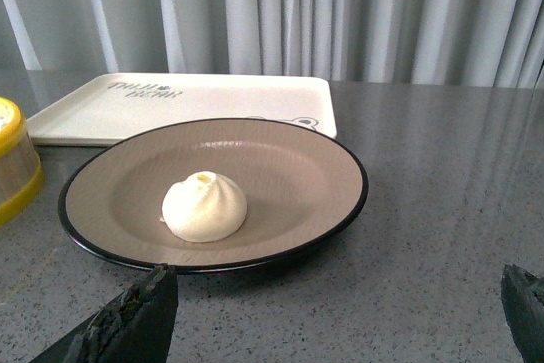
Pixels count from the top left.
[INFO] the white bun at pixel (204, 207) est. width (cm): 6
[INFO] camera depth of the white bun at pixel (204, 207) (cm): 26
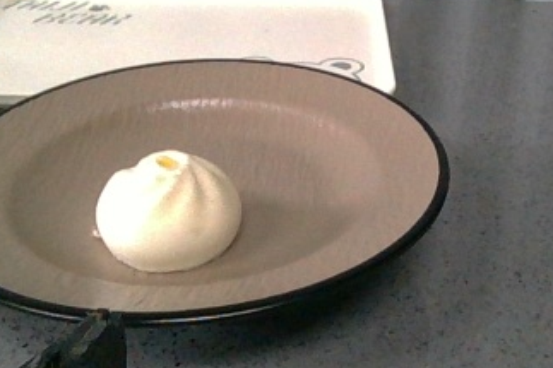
[INFO] the small white pleated bun at pixel (170, 214) est. width (cm): 6
[INFO] camera depth of the small white pleated bun at pixel (170, 214) (cm): 26
